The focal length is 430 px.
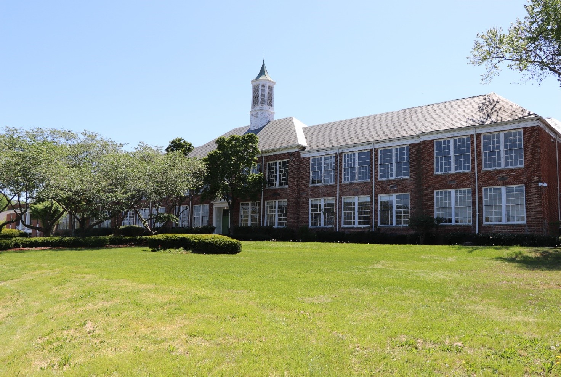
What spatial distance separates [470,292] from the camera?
9.73m

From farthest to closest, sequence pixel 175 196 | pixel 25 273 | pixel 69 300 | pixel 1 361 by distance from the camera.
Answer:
pixel 175 196 → pixel 25 273 → pixel 69 300 → pixel 1 361

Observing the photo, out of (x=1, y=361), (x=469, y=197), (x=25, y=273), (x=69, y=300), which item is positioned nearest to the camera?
(x=1, y=361)

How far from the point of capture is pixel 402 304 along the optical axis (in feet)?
28.7

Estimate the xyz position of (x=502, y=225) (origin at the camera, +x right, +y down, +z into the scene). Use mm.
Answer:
(12307, 2074, 23734)

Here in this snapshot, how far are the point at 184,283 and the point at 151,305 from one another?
2137 millimetres

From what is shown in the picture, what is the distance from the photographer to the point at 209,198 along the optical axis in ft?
116

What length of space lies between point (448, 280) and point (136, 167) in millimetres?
22693

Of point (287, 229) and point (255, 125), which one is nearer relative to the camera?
point (287, 229)

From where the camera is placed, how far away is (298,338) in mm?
6949

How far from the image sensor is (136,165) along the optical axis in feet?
94.2

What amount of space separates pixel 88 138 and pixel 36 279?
22843 mm

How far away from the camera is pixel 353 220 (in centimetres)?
3031

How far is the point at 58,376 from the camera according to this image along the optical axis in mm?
6480

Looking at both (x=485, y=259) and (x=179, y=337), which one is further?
(x=485, y=259)

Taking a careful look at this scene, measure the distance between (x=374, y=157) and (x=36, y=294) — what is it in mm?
23001

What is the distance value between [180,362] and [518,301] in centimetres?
688

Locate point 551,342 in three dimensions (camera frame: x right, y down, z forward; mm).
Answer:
(4035, 2297, 6359)

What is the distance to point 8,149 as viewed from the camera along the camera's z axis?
2700 cm

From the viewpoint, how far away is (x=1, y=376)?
676 centimetres

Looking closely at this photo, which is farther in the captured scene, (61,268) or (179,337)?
(61,268)

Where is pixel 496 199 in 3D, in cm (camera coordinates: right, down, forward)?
(1228, 65, 2431)

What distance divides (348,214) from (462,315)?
22919 millimetres
